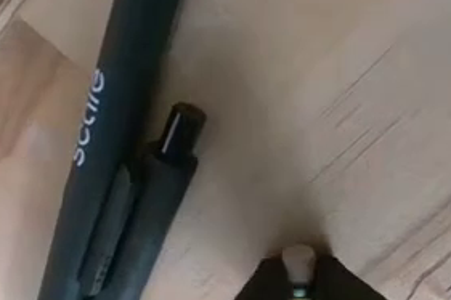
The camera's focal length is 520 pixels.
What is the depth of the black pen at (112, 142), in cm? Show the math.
Physical span ≈ 1.0 cm
Edge pixels: (78, 134), (136, 149)
Span in pixels = √((136 − 78)² + (149 − 134)²) = 60 px
Distance from the camera = focal length × physical span ÷ span in pixels = 520 × 1.0 ÷ 60 = 8.7 cm
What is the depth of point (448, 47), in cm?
8.8
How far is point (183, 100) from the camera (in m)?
0.10
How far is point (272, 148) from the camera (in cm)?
9.8
